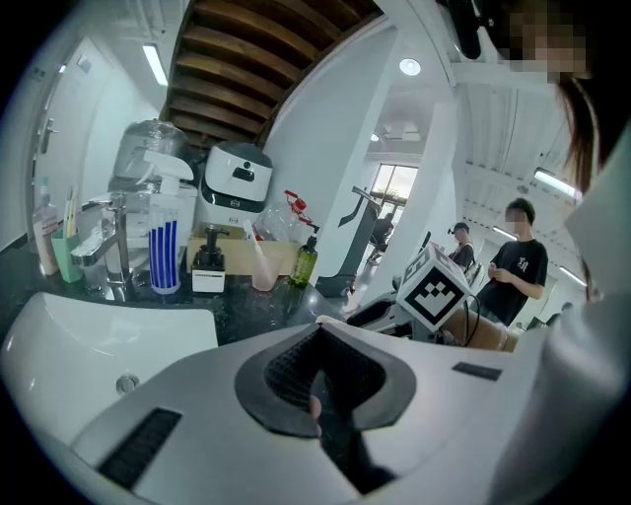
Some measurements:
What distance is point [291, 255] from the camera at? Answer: about 51.1 centimeters
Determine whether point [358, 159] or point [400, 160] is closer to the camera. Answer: point [358, 159]
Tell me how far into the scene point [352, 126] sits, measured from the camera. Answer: about 67.7 centimeters
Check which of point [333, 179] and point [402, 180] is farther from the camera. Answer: point [402, 180]
